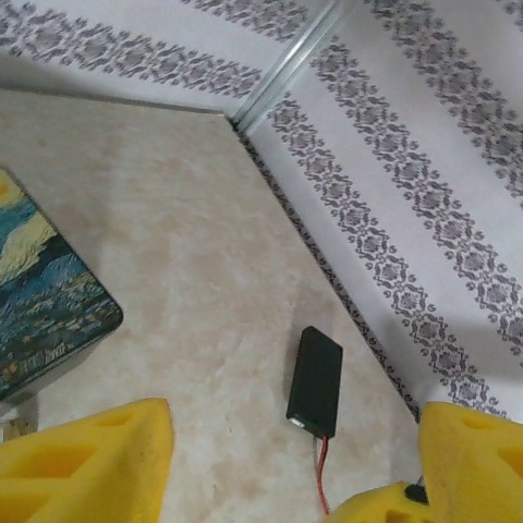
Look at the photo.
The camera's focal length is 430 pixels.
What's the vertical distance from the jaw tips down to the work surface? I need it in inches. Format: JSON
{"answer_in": 13.3}

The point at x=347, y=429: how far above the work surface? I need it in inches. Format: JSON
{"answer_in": 0.0}

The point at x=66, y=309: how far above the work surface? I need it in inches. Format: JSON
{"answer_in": 3.4}

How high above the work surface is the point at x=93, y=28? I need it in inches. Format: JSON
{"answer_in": 3.8}

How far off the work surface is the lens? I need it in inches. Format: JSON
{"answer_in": 16.1}

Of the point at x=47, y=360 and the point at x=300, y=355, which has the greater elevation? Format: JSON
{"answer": "point at x=47, y=360"}

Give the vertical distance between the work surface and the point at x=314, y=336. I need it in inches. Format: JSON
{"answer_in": 1.0}

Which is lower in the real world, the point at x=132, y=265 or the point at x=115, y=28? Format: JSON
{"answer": "point at x=132, y=265"}

